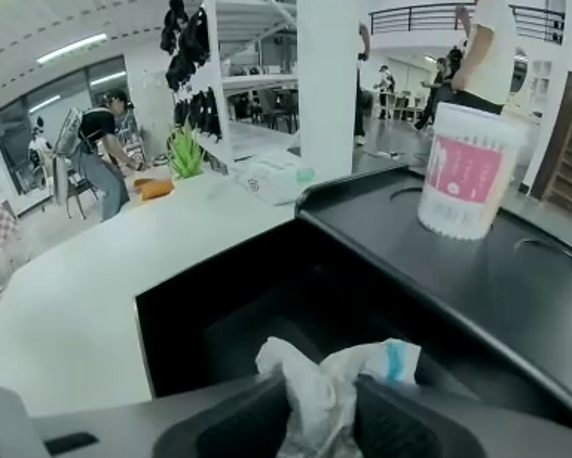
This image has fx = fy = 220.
<question>depth of the pink label at (465, 185)
Report lengths in inches. Round it.</question>
<answer>4</answer>
<question>Is it the crumpled white wrapper at (318, 399) or pixel (461, 176) that's closer to the camera?</question>
<answer>crumpled white wrapper at (318, 399)</answer>
<question>Determine the distance from the pink label at (465, 185) to the crumpled white wrapper at (318, 399). Report lengths in inches. Round it.</question>
<answer>5</answer>
<question>quick check: pixel (137, 216) or pixel (296, 445) closer to cam?</question>
<answer>pixel (296, 445)</answer>
<question>Camera-to-pixel (465, 250) range? Report lengths in inches. Round it.</question>
<answer>4</answer>
<question>Work out whether pixel (274, 58) or pixel (511, 372) is the more distant one.</question>
<answer>pixel (274, 58)</answer>
<question>please estimate depth for pixel (275, 107)
Report lengths in inches. Round it.</question>
<answer>139</answer>
